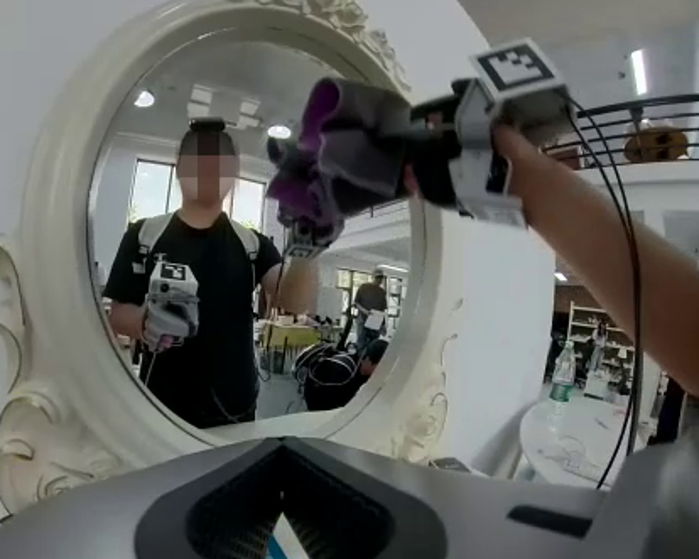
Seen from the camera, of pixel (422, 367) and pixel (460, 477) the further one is pixel (422, 367).
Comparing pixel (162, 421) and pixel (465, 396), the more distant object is pixel (465, 396).
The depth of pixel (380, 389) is 36.6 cm.
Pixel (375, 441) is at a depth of 31.9 cm.
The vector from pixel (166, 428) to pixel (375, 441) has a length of 27.2 cm.
